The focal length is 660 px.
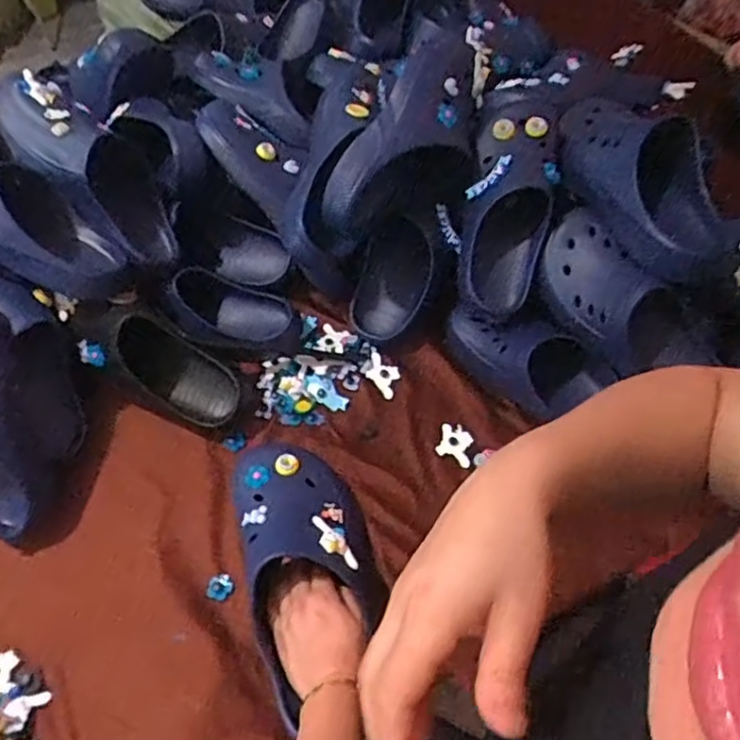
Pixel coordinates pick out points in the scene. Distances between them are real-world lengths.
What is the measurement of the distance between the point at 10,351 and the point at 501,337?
0.551 meters

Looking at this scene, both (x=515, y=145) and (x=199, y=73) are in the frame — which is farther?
(x=199, y=73)

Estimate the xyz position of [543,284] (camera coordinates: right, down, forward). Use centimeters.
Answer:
(19.9, -9.8, 75.1)

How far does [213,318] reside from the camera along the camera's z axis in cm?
83.1

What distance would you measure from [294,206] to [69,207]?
0.269 m

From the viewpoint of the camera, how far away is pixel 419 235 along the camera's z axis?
2.609 feet

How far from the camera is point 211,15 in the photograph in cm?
102.3

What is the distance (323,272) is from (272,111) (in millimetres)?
289

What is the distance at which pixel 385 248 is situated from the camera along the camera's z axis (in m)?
0.798

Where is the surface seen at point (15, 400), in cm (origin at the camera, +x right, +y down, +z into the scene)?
(-38.2, 3.3, 71.1)

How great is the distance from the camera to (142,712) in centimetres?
61.8

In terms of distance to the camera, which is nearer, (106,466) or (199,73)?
(106,466)

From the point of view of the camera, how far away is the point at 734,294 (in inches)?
28.42

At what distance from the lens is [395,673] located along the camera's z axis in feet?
0.987

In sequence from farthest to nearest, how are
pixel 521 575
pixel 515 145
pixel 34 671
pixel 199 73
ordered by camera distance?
pixel 199 73 > pixel 515 145 > pixel 34 671 > pixel 521 575

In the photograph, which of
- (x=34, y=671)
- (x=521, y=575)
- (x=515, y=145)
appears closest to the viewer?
(x=521, y=575)

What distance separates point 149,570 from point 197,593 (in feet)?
0.195

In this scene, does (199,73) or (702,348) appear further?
(199,73)

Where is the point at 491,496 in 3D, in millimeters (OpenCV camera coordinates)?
(60, 63, 326)

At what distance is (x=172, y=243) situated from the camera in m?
0.866

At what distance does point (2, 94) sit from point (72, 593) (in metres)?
0.588

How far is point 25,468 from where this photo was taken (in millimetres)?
712

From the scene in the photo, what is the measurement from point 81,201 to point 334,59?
447mm
